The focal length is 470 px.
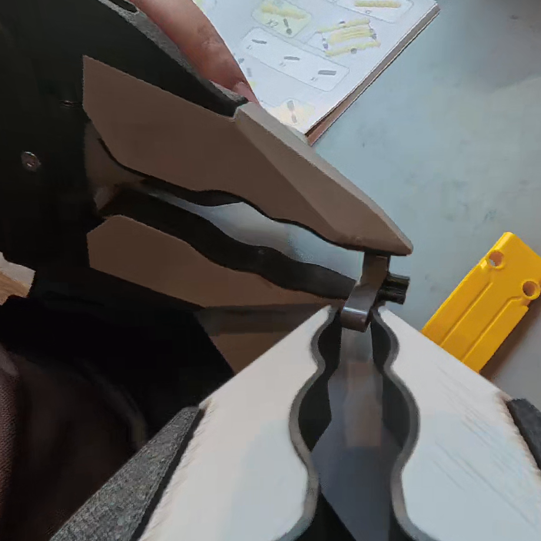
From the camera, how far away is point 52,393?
271mm

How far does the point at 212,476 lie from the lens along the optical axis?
0.08 meters

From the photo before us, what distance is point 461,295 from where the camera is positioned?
15.7 cm

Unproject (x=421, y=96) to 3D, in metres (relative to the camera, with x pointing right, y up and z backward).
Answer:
(0.075, 0.080, -0.236)

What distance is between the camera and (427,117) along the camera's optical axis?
228mm

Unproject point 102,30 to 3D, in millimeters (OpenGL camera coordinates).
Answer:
(-39, 57, -143)

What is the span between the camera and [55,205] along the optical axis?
17.4 cm

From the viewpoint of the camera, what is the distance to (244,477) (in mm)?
76

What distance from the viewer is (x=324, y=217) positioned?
0.14 meters

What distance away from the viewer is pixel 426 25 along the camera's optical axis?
10.33 inches

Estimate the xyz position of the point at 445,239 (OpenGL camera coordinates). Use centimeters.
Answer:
(7.2, 1.1, -18.9)

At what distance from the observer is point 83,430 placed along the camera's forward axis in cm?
26.0
